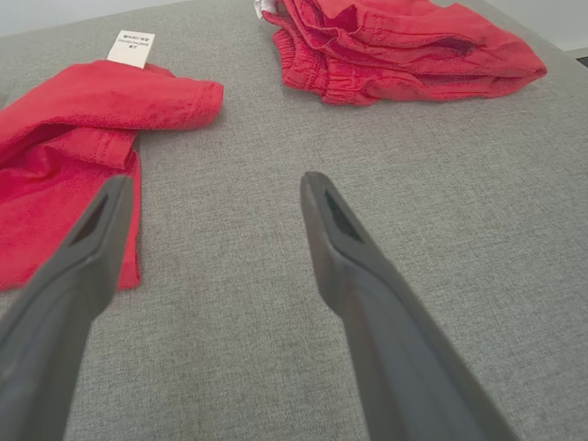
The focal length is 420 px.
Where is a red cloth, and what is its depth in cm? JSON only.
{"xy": [374, 46], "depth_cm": 26.0}
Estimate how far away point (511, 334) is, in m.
0.18
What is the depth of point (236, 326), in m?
0.20
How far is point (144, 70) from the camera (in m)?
0.29
